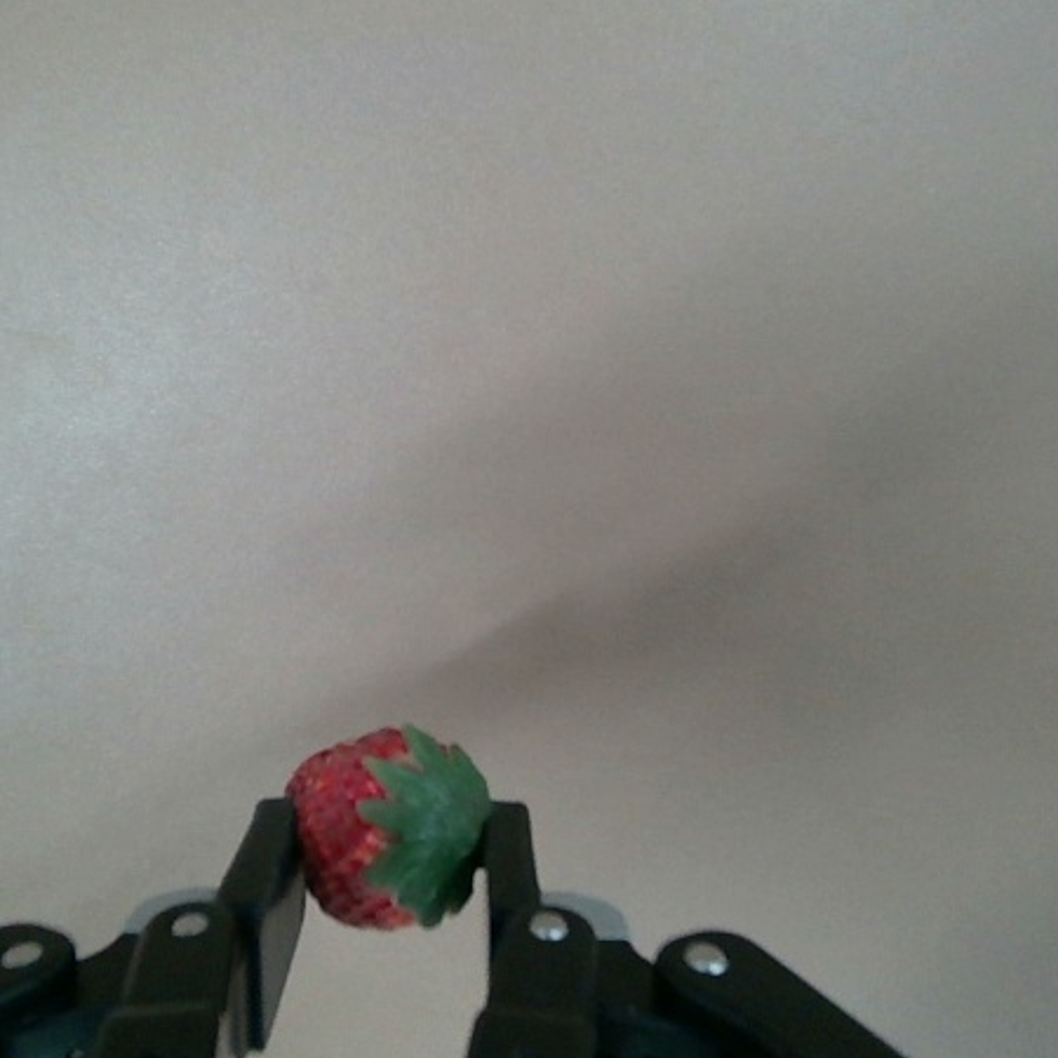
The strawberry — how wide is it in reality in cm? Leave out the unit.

3.1

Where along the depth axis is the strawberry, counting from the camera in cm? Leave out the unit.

14.4

